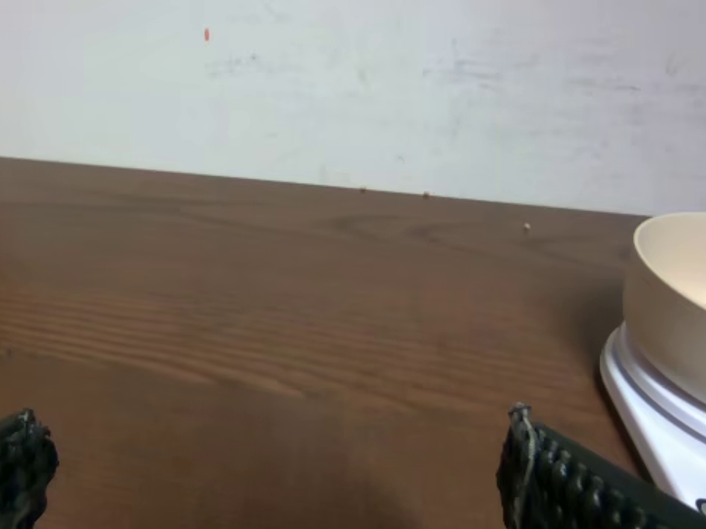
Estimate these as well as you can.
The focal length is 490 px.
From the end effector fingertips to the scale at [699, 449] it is 11.5 in.
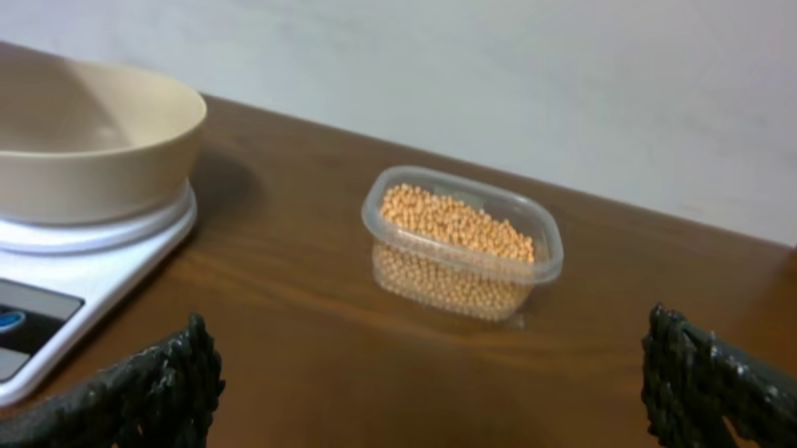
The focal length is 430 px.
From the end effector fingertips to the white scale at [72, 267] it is 11.4 in.
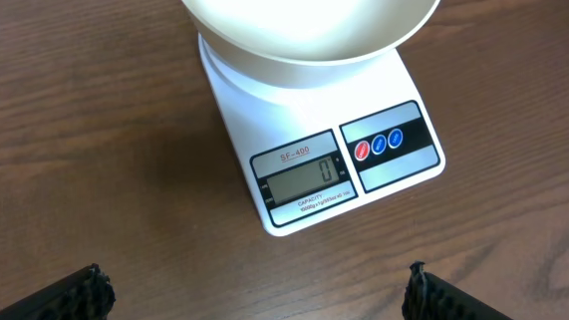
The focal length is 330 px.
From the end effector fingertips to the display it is 5.9 in.
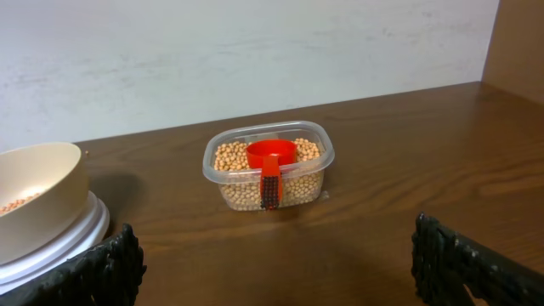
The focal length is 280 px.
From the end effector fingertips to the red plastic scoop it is 9.1 in.
